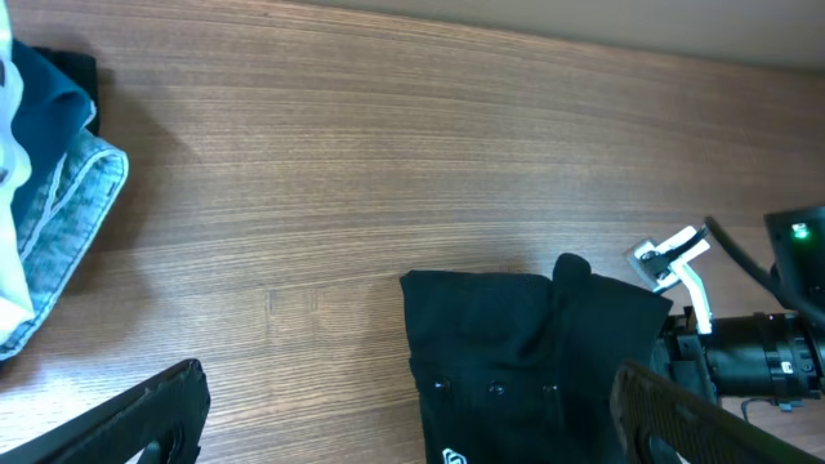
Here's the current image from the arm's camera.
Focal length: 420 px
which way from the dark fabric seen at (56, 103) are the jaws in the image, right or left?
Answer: right
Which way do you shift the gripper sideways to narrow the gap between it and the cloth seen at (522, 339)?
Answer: right
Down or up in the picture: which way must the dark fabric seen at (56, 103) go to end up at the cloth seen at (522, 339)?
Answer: down
